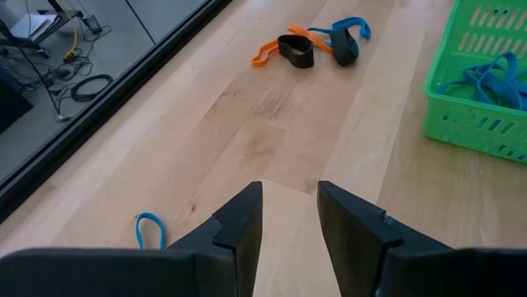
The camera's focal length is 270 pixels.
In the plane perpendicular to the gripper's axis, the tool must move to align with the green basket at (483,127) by 14.2 cm to the right and 0.8 cm up.
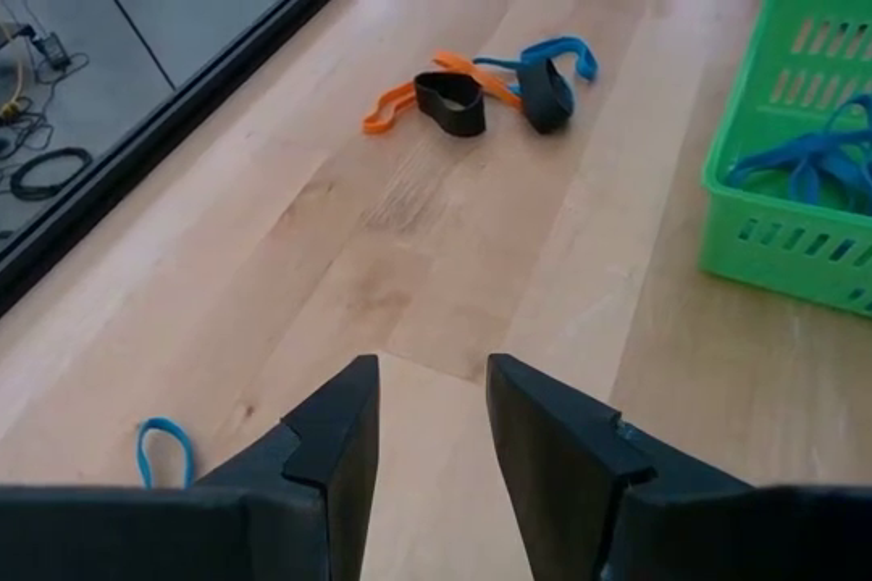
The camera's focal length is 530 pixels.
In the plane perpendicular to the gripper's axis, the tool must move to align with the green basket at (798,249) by 13.9 cm to the right and 0.7 cm up.
